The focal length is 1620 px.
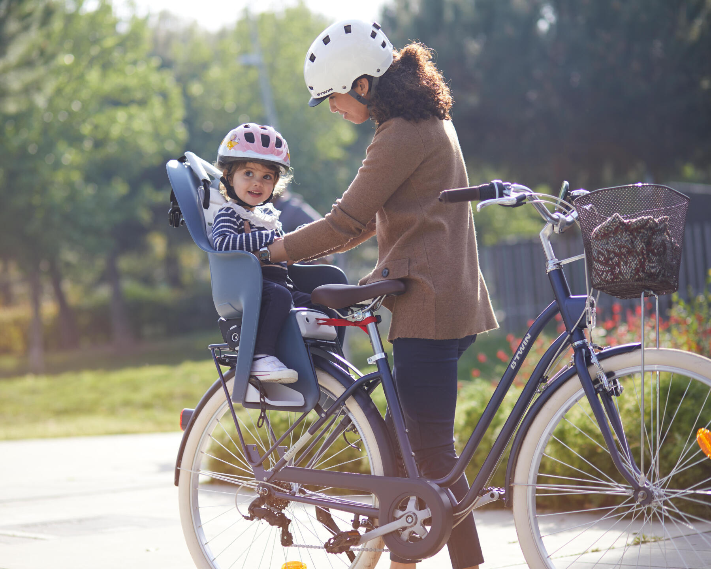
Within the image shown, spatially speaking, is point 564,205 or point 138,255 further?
point 138,255

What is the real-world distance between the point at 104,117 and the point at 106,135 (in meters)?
0.79

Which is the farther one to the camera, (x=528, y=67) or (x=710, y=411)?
(x=528, y=67)

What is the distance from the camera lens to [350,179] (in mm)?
63531

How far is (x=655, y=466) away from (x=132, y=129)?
4238cm

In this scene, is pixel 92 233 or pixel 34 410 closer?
pixel 34 410

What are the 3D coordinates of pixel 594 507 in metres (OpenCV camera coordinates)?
(1.29, 1.21, 8.80)

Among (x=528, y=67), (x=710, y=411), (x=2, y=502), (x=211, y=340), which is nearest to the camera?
(x=710, y=411)

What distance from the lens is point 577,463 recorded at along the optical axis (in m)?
8.69

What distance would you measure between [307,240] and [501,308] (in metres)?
29.2

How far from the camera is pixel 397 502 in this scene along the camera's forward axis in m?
5.61

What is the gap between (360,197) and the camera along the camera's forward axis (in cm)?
550

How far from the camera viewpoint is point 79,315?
62.5 m

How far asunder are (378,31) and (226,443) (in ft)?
20.9

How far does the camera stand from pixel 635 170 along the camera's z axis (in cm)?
3684

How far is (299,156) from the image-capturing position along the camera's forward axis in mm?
59031

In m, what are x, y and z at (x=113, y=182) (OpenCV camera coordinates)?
(-6.94, -2.92, 46.44)

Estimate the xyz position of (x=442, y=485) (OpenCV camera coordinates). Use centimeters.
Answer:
(30, 69, 555)

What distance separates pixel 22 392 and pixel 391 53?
25.7m

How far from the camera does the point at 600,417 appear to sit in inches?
200

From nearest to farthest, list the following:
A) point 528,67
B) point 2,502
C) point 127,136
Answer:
point 2,502 < point 528,67 < point 127,136

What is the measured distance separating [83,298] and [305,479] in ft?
199

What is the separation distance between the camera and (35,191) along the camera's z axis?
41.5 m
